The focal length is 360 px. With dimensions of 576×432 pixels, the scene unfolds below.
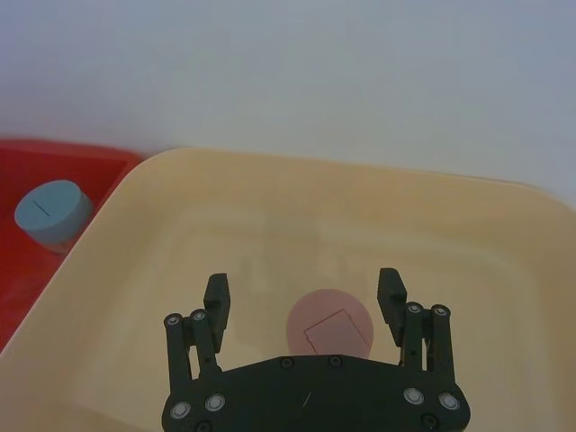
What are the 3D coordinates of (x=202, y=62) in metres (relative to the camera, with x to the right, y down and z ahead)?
(-0.061, -0.107, 0.245)

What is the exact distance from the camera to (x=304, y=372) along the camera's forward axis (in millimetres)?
110

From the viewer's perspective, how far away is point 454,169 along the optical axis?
26.4 centimetres

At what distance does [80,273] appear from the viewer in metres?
0.254

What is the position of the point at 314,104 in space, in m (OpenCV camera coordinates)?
(0.017, -0.078, 0.249)

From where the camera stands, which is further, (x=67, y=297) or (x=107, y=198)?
(x=107, y=198)

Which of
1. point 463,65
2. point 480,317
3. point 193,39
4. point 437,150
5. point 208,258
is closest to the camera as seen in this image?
point 463,65

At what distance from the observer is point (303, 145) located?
0.917 feet

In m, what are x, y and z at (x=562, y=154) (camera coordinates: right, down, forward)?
(0.181, -0.041, 0.232)

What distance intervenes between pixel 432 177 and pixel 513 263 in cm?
10.8

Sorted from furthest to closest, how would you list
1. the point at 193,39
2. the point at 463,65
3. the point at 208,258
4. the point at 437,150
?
the point at 208,258
the point at 437,150
the point at 193,39
the point at 463,65

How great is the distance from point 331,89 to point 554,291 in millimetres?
218

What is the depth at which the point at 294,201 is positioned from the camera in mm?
322

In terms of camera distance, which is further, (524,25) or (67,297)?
(67,297)

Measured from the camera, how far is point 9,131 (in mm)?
354

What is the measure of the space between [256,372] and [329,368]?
0.023 m

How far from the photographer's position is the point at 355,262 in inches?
12.32

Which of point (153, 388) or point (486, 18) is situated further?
point (153, 388)

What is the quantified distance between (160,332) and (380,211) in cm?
21.0

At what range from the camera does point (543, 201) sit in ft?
0.825

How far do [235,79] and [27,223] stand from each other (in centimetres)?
18.6

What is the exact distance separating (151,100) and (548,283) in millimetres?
338

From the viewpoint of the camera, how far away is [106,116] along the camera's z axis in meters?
0.307
